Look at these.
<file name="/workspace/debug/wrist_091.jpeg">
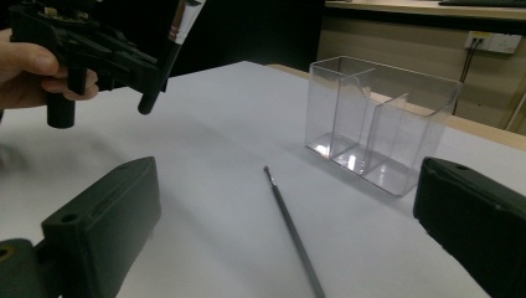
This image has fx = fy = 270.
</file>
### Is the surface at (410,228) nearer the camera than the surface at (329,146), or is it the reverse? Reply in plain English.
The surface at (410,228) is nearer.

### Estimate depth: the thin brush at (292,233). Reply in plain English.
The depth is 21.8 cm.

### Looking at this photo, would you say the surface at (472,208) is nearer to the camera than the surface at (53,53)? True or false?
true

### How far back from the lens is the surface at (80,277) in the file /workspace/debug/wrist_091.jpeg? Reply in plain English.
Depth: 5.5 cm.

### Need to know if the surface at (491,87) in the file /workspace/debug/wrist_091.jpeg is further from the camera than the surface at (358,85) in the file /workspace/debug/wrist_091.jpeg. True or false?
true

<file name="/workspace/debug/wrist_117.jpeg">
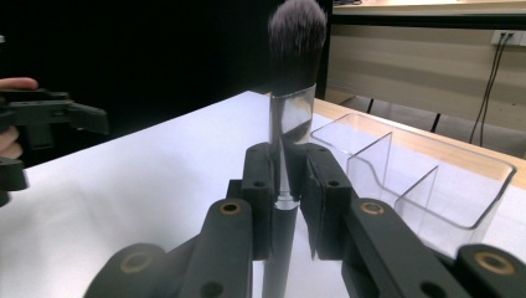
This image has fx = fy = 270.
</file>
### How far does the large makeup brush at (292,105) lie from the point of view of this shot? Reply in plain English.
I'd say 8.2 cm.

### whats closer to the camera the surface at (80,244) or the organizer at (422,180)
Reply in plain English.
It's the organizer at (422,180).

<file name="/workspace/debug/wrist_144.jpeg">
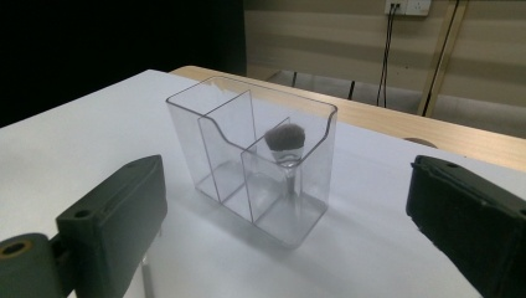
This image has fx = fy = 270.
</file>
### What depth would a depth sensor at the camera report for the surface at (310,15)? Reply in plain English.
About 138.5 cm from the camera.

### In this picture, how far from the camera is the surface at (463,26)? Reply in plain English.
Close to 108.3 cm.

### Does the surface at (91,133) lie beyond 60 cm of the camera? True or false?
false

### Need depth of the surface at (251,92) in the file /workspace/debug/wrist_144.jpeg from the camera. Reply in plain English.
Its depth is about 23.4 cm.

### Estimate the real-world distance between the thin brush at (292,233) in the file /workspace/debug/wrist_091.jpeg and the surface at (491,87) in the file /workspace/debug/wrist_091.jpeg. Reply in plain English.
That's roughly 141.5 cm.

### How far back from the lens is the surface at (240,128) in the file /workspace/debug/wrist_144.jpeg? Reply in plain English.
24.4 cm from the camera.

